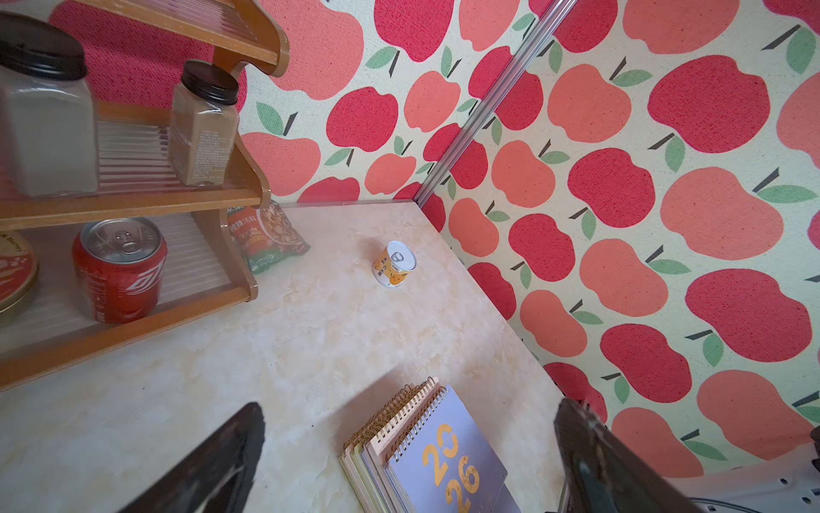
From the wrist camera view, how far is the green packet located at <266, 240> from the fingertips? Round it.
around 44 cm

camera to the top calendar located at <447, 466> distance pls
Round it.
around 36 cm

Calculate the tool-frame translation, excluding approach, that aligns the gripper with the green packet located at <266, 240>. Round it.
left: 23 cm, down: 11 cm

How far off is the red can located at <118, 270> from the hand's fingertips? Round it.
around 30 cm

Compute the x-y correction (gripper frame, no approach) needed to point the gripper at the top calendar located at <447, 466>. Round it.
right: 5 cm, down: 30 cm

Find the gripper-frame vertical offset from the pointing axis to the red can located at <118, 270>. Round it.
down: 4 cm

